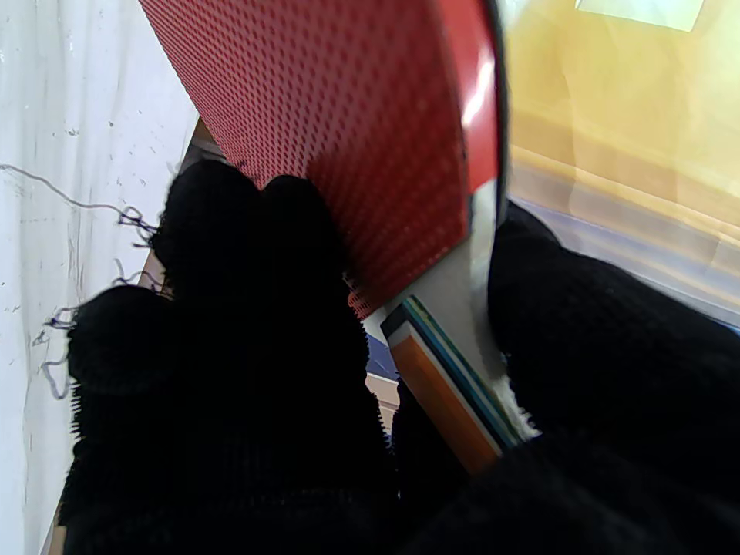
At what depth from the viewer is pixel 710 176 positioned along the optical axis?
23.79 inches

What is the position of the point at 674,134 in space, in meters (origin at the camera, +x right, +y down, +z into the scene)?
(0.417, -0.196, 0.600)

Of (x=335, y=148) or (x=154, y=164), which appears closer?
(x=335, y=148)

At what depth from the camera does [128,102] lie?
0.315 meters

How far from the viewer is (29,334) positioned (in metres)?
0.283

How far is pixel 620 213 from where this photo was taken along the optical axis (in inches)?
23.42

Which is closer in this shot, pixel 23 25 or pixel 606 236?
pixel 23 25

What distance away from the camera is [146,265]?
0.451m

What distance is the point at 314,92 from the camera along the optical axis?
3.28 inches

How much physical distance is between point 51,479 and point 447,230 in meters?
0.485

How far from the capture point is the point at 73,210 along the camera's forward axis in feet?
0.949

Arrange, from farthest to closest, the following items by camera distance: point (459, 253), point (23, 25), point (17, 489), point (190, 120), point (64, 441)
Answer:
1. point (190, 120)
2. point (64, 441)
3. point (17, 489)
4. point (23, 25)
5. point (459, 253)

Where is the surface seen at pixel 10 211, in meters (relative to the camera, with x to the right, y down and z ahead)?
(-0.210, -0.039, 0.231)

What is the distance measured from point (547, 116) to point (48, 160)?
573mm

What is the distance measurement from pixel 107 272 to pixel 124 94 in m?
0.157

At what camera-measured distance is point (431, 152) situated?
0.220 feet

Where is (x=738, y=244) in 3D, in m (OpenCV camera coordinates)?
(0.508, -0.045, 0.608)

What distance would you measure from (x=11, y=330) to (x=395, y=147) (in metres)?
0.314

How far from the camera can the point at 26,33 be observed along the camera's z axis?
0.670 feet

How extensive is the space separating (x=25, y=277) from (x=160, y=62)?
206mm

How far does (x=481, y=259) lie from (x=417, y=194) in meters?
0.016

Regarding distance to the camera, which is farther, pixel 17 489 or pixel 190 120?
pixel 190 120

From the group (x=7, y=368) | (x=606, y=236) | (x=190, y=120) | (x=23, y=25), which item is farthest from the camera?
(x=606, y=236)
